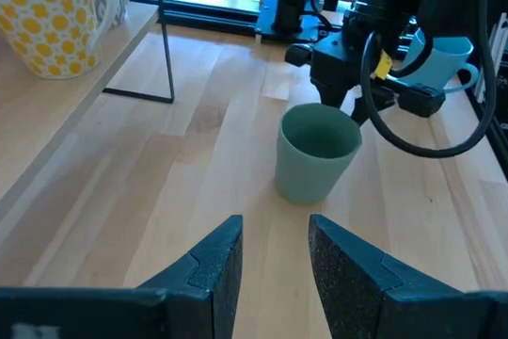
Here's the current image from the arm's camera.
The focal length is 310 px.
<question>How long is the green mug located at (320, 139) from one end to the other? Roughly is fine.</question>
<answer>12 cm</answer>
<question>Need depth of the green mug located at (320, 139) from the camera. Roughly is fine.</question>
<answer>38 cm</answer>
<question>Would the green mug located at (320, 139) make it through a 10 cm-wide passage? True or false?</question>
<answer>true</answer>
